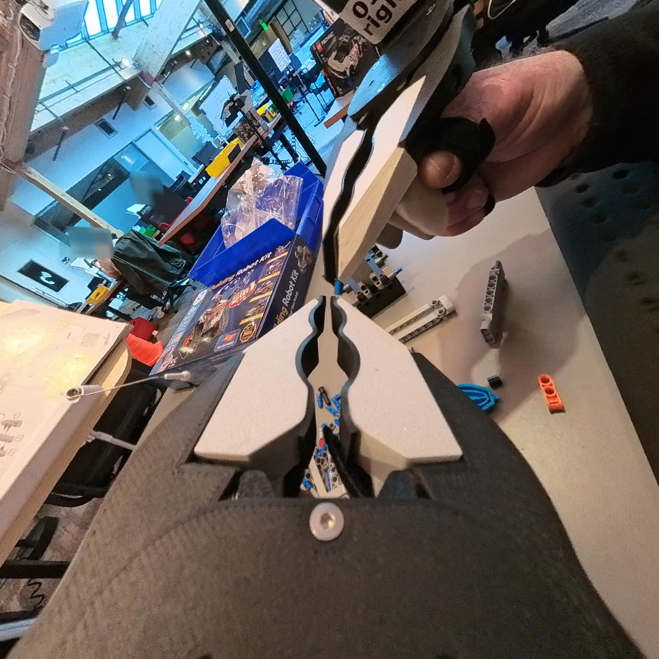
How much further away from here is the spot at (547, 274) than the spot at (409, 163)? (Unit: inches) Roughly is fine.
4
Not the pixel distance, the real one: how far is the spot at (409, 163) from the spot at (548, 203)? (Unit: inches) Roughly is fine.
9
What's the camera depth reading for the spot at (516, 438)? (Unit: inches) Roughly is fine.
7
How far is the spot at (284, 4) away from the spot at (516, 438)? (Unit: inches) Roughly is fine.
298
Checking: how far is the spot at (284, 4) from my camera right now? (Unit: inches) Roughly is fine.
193
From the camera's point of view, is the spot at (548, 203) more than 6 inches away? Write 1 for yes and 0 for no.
1
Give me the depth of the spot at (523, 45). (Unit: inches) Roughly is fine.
54
